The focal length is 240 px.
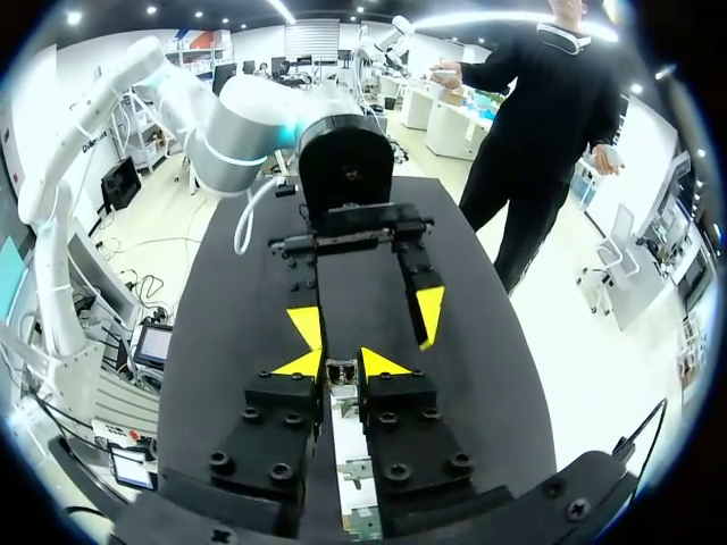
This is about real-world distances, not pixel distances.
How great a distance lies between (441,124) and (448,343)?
116.12 inches

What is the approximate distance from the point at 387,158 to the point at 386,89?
553.5 cm

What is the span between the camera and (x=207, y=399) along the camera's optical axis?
11.13 inches

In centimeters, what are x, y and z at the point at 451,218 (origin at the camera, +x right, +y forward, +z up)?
(26.6, 58.3, 12.1)

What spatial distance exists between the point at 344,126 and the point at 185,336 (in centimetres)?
42.2

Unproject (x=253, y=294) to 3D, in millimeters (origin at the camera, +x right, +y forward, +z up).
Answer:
(-176, 416, -55)

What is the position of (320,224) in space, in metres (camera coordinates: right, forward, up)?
(-0.022, 0.181, 0.031)

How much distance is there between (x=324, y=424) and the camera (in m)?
0.281

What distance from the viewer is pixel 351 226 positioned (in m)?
0.180

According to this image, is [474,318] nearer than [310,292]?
No

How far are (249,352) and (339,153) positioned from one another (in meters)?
0.331

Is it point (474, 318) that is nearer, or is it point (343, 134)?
point (343, 134)

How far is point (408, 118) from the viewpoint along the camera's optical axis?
331.1 centimetres

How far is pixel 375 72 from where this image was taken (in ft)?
13.438

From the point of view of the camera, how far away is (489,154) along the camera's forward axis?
30.16 inches

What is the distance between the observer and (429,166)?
8.272ft

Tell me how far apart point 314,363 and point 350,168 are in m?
0.123

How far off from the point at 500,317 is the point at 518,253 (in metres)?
0.631

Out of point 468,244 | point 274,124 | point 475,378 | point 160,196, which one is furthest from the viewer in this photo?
point 160,196

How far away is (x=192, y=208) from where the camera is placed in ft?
5.998

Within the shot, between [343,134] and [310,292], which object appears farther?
[310,292]

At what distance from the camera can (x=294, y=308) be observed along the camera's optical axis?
147 millimetres

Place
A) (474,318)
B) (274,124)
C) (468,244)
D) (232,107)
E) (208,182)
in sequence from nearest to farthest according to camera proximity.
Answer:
(232,107)
(274,124)
(208,182)
(474,318)
(468,244)
